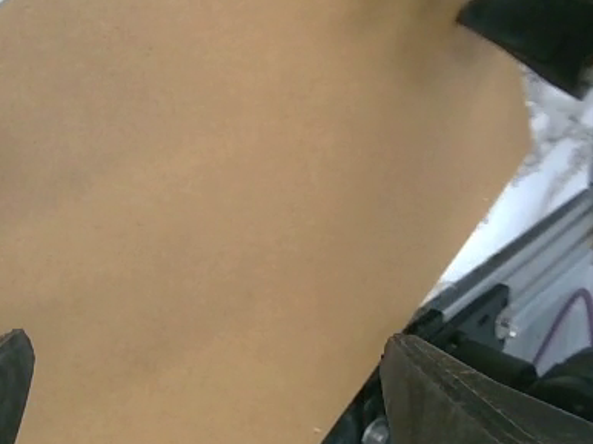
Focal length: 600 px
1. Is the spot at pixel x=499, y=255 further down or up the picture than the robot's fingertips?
The spot at pixel x=499, y=255 is further up in the picture.
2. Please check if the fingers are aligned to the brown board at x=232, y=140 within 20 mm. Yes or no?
no
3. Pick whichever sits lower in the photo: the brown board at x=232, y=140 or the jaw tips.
In the photo, the jaw tips appear lower than the brown board at x=232, y=140.
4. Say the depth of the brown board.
The depth is 271 mm.
